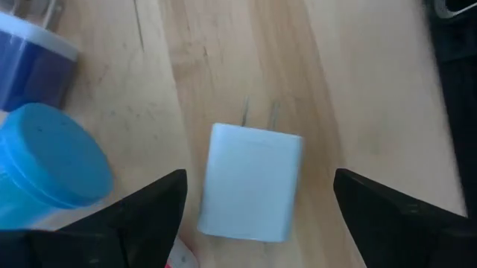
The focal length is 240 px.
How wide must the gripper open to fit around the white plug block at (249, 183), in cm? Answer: ~3.8 cm.
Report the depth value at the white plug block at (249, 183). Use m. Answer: ~0.099 m.
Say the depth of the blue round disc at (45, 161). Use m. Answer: ~0.080 m.
